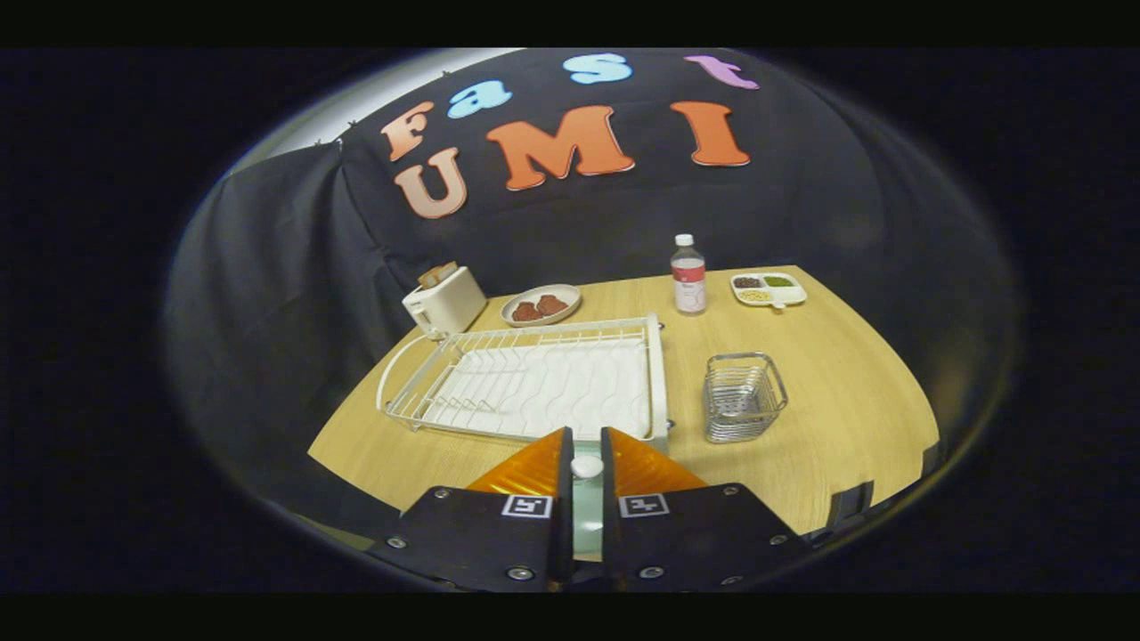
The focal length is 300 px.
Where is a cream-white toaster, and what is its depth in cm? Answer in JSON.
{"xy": [445, 305], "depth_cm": 70.9}
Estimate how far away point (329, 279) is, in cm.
91.8
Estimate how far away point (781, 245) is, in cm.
58.7
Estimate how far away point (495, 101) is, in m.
0.525
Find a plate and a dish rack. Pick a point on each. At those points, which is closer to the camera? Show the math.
Plate: at (564, 292), depth ≈ 76.1 cm
Dish rack: at (745, 403), depth ≈ 34.6 cm
Comparison: 34.6 < 76.1
Answer: dish rack
